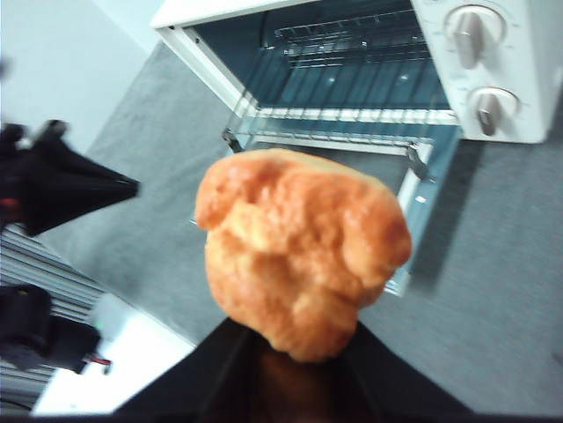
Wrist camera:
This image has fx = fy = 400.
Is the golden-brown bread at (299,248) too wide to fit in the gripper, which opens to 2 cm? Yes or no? yes
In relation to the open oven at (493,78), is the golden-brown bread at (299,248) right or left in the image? left
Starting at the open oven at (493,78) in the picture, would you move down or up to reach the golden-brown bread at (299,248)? down
